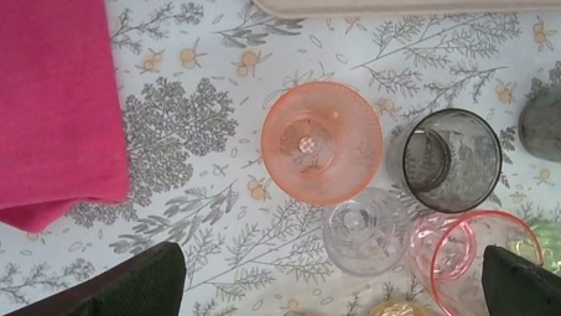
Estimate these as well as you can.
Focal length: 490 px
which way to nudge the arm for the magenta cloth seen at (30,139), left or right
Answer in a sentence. To center on the magenta cloth, the arm must translate left.
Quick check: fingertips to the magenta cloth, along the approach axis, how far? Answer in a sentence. The axial distance from the jaws to the magenta cloth is 15.9 cm.
